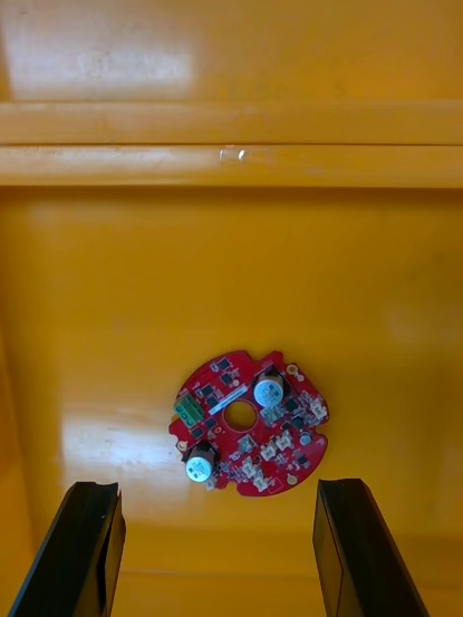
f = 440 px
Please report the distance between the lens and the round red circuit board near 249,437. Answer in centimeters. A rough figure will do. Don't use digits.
Twenty-six centimetres.
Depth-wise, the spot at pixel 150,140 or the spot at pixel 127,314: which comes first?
The spot at pixel 150,140.
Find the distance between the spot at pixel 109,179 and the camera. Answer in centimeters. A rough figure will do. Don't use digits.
Seventeen centimetres.
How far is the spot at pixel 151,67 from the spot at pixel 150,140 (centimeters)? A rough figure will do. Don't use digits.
Seven centimetres.
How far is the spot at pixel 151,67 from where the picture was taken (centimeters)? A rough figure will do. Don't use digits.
Twenty-one centimetres.
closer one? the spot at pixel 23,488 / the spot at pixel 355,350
The spot at pixel 355,350.
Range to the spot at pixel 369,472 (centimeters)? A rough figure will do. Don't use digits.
Twenty-eight centimetres.
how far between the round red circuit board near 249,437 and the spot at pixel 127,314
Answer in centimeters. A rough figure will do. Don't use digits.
Ten centimetres.
